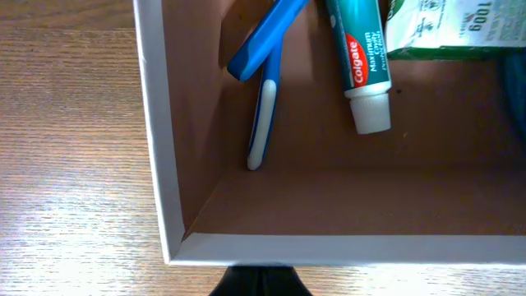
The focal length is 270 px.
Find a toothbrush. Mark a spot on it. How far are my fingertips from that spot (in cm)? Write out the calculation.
Where the fingertips would meet: at (261, 242), depth ≈ 9.5 cm
Toothbrush: at (274, 24), depth ≈ 12.2 cm
Ahead = object depth - fingertip depth = 12.2 - 9.5 = 2.7 cm
Right of the fingertips ≈ 0.6 cm
Down from the fingertips ≈ -9.0 cm
Straight-line distance = sqrt(ahead^2 + right^2 + down^2) = sqrt(2.7^2 + 0.6^2 + (-9.0)^2) = 9.4 cm
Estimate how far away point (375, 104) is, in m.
0.127
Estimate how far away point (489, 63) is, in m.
0.140
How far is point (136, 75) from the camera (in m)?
0.150
